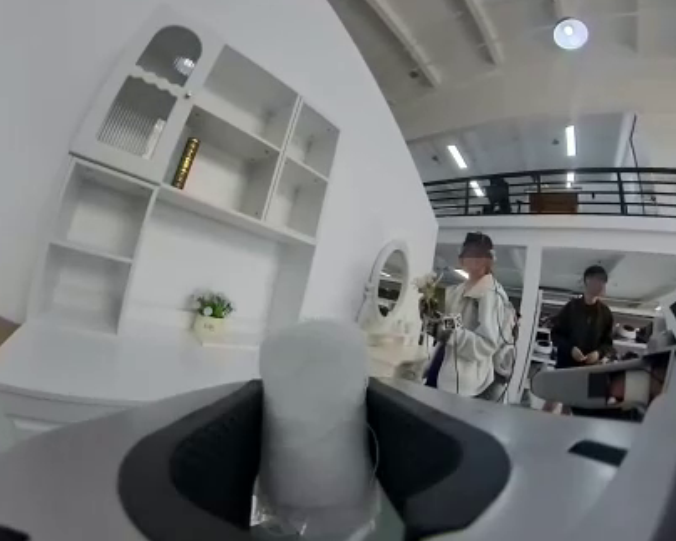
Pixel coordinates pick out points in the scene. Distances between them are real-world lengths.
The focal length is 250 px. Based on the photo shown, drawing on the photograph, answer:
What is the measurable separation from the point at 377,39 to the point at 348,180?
14.182 feet

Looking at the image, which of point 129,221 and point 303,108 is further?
point 303,108

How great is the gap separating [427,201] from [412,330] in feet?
4.34

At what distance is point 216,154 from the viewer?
0.98 m

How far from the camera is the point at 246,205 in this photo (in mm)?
1056

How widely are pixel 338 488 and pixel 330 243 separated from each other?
4.881 ft

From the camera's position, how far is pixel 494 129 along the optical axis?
424.7 centimetres

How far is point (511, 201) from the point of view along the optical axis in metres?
4.14

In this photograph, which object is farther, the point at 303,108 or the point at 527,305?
the point at 527,305

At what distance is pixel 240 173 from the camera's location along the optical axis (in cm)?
107.5

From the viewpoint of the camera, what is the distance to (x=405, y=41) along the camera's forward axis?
3757mm

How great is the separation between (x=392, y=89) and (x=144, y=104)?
5.26 metres

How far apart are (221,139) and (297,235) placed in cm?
52.3

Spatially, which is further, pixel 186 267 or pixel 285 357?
pixel 186 267

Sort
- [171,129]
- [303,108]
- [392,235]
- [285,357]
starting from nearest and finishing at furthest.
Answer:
[285,357]
[171,129]
[303,108]
[392,235]

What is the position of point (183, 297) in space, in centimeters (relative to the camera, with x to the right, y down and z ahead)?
(-65.3, 11.9, 95.3)

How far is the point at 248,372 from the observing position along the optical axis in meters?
0.74

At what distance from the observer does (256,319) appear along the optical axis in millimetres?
1233

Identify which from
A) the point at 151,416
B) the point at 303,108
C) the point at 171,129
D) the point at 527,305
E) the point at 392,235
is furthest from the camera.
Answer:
the point at 527,305

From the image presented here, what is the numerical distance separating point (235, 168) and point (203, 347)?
2.612ft

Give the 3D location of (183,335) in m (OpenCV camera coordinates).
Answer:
(-0.598, 0.262, 0.864)

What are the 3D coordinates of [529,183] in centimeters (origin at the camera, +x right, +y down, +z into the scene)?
(331.3, -144.4, 371.6)

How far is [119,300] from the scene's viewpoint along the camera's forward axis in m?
0.76
